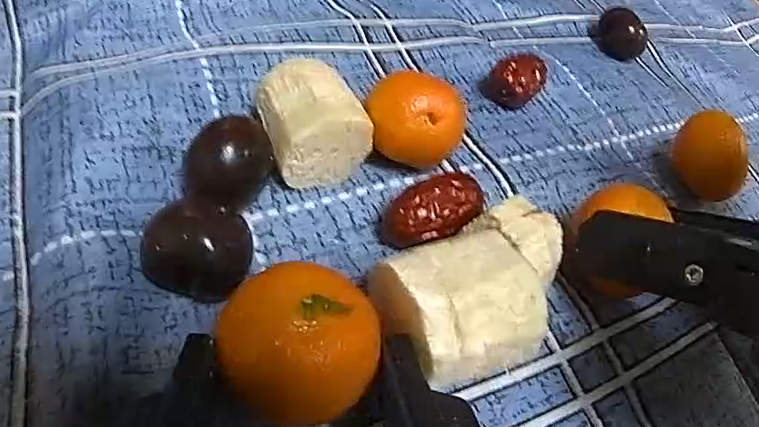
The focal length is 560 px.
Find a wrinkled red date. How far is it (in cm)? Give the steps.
Pixel: (431, 210)
Endpoints: (379, 231), (481, 189)
Apparent span = sqrt((481 - 379)**2 + (231 - 189)**2) = 110 px
Physical span ~ 3.2 cm
Distance = focal length * physical span / apparent span = 560 * 3.2 / 110 = 16.3 cm
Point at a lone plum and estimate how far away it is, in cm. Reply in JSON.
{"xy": [623, 33], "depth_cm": 23.4}
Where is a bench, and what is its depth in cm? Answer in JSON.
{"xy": [83, 101], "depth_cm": 18.0}
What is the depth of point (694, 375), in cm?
13.4
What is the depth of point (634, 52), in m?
0.24
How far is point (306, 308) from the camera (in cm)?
10.9
